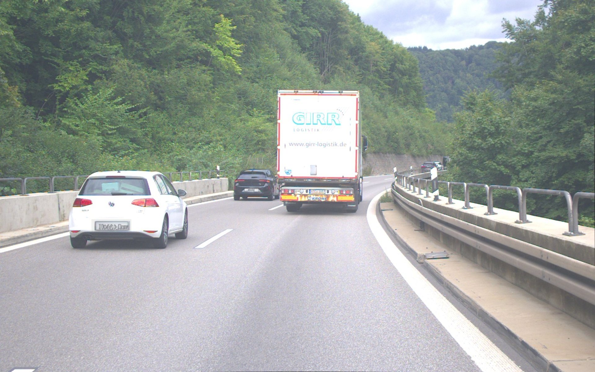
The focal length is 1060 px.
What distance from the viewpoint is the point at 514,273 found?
41.6 ft

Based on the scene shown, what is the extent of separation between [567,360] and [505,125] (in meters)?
49.2

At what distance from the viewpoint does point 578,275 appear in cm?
903

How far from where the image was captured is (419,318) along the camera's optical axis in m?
10.8

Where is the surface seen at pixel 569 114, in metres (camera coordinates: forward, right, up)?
(53.83, 13.91, 3.39)

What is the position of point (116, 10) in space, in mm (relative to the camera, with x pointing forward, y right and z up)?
(68638, -11539, 11012)

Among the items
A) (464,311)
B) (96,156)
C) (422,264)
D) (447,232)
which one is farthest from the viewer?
(96,156)

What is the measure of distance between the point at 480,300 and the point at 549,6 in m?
71.3

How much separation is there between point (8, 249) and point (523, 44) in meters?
64.4

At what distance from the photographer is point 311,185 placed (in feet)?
108

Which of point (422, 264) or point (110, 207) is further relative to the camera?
point (110, 207)

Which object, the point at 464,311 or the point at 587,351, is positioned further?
the point at 464,311

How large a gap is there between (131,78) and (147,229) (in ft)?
159

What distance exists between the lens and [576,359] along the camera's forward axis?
7810mm

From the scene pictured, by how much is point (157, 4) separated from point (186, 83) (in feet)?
17.7

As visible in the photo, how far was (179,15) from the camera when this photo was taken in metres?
70.3

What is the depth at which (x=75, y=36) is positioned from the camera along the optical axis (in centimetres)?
6302

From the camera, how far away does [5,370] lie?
7960 mm

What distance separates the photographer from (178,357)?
843 cm

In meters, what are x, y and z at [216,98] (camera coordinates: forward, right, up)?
(74.18, -5.54, 5.83)

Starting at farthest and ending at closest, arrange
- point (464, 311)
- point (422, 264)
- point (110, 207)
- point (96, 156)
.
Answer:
point (96, 156), point (110, 207), point (422, 264), point (464, 311)

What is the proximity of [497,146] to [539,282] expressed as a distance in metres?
45.3

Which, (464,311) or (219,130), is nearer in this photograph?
(464,311)
